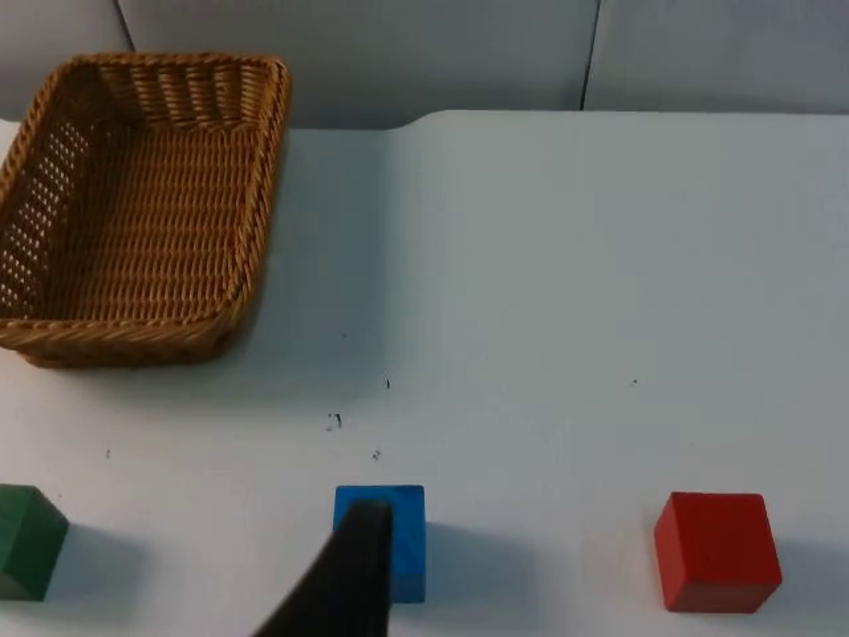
### Tell me the width of the red cube in the real world.
Options: 3.2 centimeters | 0.8 centimeters | 6.4 centimeters | 1.6 centimeters
6.4 centimeters

### Please compare the basket and the red cube and say which is nearer to the camera.
Options: the red cube | the basket
the red cube

### Any idea how far the red cube @ (718, 551) is from the basket @ (125, 333)?
Options: 35.7 centimeters | 77.5 centimeters
35.7 centimeters

